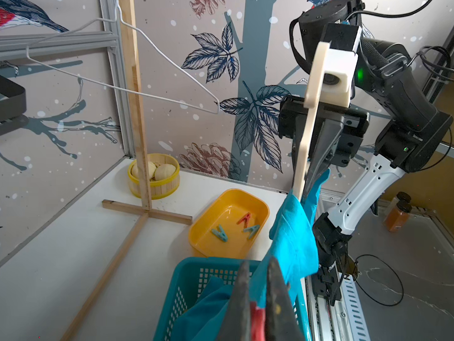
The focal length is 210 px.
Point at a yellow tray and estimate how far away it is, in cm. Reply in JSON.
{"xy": [202, 236], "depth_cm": 60.4}
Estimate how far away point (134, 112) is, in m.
0.466
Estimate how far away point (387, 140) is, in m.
0.462
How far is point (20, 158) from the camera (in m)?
0.525
